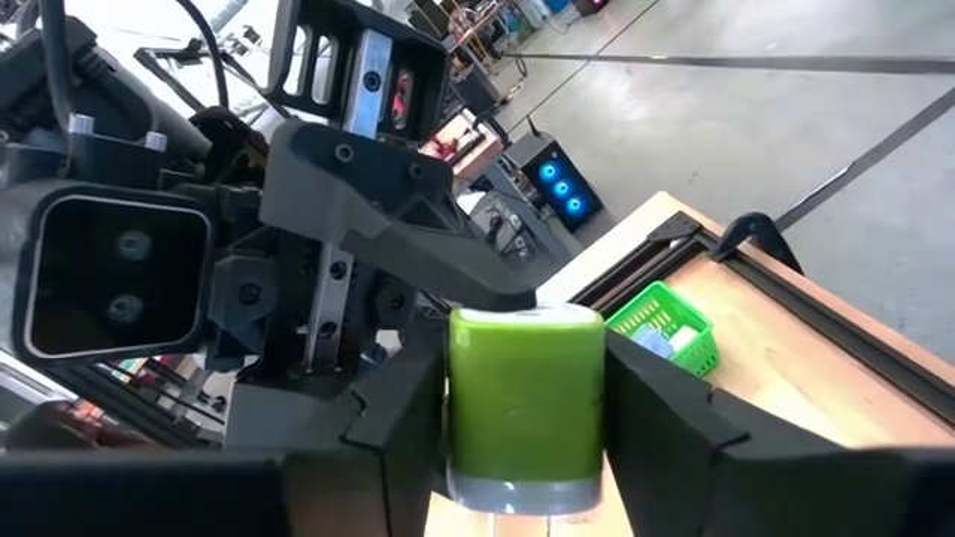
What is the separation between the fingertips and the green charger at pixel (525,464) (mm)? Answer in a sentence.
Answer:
The distance from the fingertips to the green charger is 28 millimetres.
